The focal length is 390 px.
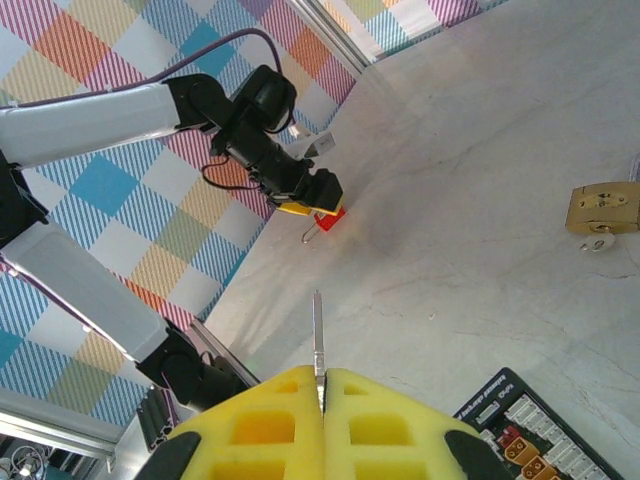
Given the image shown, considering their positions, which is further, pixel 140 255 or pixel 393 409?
pixel 140 255

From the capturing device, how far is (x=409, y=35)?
0.840 m

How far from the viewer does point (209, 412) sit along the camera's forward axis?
0.070 metres

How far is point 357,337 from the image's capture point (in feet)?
1.473

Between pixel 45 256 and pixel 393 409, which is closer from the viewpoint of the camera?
pixel 393 409

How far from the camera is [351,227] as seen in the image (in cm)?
58.9

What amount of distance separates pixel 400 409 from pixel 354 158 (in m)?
0.669

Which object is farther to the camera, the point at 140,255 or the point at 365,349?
the point at 140,255

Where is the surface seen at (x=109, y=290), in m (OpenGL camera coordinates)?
(-0.236, -0.056, -0.449)

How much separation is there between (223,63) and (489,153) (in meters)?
0.613

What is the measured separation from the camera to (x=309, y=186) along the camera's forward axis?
554 mm

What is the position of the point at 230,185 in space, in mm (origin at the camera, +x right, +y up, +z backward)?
(-186, 122, -861)

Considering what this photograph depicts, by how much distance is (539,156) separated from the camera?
402mm

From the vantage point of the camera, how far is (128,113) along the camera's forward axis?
43.5 cm

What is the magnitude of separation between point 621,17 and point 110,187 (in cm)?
80.3

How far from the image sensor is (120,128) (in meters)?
0.433

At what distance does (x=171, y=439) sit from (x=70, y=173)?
0.786 m
